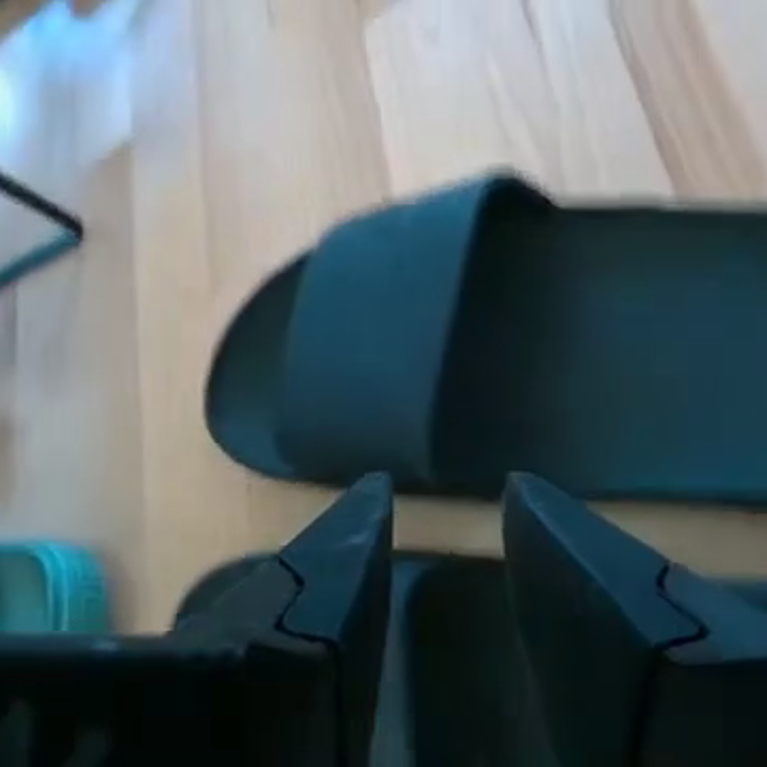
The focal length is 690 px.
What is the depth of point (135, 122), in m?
0.368
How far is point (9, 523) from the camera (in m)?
0.344
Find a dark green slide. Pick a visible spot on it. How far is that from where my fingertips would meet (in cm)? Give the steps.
Where the fingertips would meet: at (451, 510), depth: about 11.0 cm
Dark green slide: at (757, 354), depth: about 18.0 cm
Ahead = object depth - fingertip depth = 18.0 - 11.0 = 7.0 cm
Right of the fingertips: about 8.7 cm
Down from the fingertips: about -2.8 cm
Total distance = sqrt(ahead^2 + right^2 + down^2) = sqrt(7.0^2 + 8.7^2 + (-2.8)^2) = 11.5 cm
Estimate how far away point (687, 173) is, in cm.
21.8
